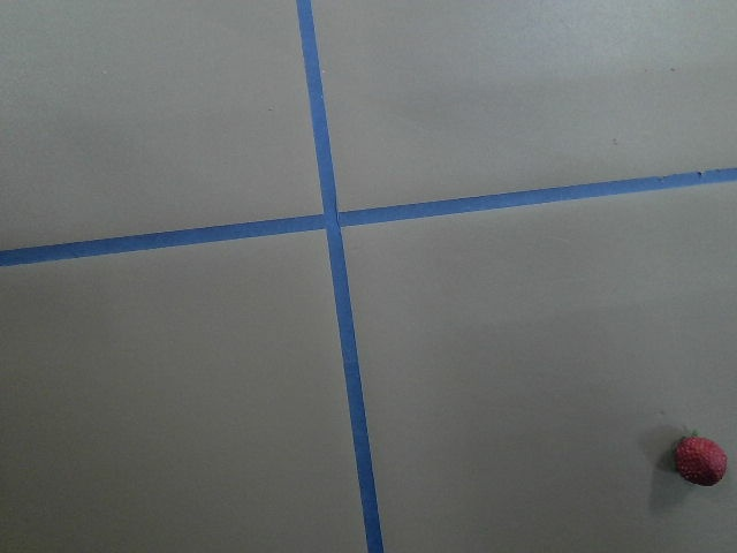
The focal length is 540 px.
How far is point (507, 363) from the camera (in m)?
0.355
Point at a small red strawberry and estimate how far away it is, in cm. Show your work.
Location: (699, 455)
Opposite edges: (693, 481), (707, 439)
Span in the image = √((707 - 693)² + (481 - 439)²) = 44 px
Actual span ≈ 2.9 cm
Distance from the camera = focal length × actual span / span in the image = 540 × 2.9 / 44 = 35.6 cm
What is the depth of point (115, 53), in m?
0.347
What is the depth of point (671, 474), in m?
0.361
